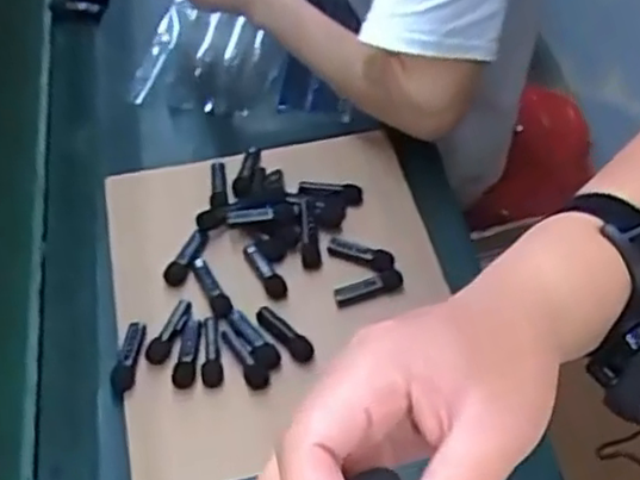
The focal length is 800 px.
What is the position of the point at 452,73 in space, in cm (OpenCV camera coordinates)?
(12.6, -15.8, 75.6)

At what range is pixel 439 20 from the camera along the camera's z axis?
0.713m

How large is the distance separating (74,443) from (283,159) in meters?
0.349

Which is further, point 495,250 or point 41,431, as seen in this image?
point 495,250

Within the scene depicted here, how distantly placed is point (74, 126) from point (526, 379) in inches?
30.53

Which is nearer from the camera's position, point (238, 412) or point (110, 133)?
point (238, 412)

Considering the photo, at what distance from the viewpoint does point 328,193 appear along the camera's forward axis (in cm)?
80.0

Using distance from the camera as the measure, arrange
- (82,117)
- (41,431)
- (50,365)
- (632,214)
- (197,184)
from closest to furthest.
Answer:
1. (632,214)
2. (41,431)
3. (50,365)
4. (197,184)
5. (82,117)

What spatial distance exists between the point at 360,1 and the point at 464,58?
6.15 inches

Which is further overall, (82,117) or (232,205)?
(82,117)

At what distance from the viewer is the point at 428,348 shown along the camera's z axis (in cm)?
25.0

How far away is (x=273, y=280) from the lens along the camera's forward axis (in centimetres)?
73.4

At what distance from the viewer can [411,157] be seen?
88.4 cm

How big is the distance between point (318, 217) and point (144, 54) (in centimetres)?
40.0

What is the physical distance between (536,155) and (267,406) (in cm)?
64.2

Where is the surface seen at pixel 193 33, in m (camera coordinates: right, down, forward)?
(-0.147, -0.240, 0.948)

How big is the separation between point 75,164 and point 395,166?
1.173 ft

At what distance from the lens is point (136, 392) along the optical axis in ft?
2.219

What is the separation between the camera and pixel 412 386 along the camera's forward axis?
244mm

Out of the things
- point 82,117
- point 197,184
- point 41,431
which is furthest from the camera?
point 82,117

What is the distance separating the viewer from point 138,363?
2.270 feet

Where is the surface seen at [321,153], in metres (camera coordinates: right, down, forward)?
(0.002, -0.092, 0.851)

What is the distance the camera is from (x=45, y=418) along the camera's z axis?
0.666 meters
